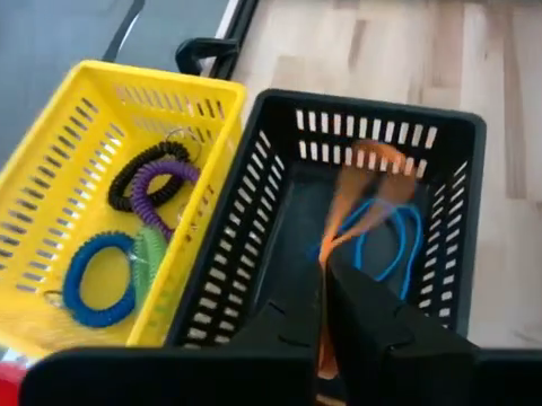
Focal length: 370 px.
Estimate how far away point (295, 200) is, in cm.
22.8
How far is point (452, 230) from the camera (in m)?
0.174
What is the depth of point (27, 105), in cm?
151.6
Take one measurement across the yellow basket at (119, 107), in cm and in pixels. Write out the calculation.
Real span ≈ 15.6 cm
Edges: (29, 355), (140, 68)
Span in pixels = sqrt((140 - 29)^2 + (355 - 68)^2) = 308 px
